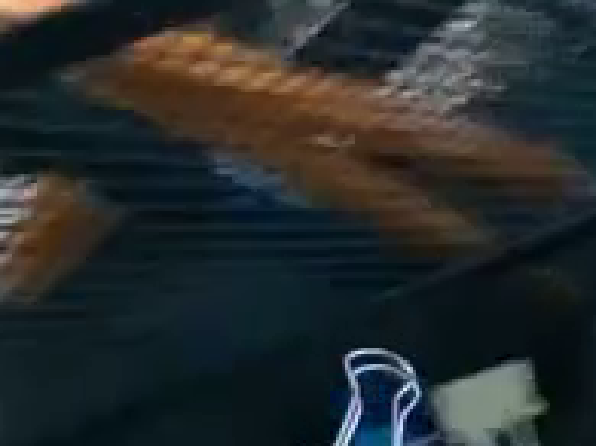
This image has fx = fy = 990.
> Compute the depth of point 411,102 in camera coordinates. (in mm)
124 mm
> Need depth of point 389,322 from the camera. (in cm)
15.4 cm
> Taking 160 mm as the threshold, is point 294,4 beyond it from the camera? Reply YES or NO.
NO
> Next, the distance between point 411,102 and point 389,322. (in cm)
4.2 cm
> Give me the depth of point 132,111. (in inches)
4.1 in
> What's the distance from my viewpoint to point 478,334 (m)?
0.158 m
